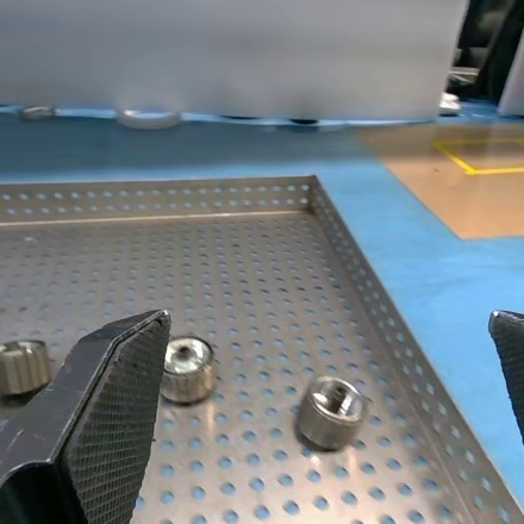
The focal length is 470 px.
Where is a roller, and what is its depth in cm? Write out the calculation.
Position in the image: (332, 410)
Endpoints: (314, 446), (347, 381)
Size in the image = sqrt((347 - 314)**2 + (446 - 381)**2) = 73 px
True size ~ 3.9 cm
Distance = focal length * true size / size in the image = 470 * 3.9 / 73 = 25.1 cm
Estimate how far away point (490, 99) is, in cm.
92.6
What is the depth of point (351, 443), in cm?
26.5
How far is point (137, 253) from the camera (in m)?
0.42
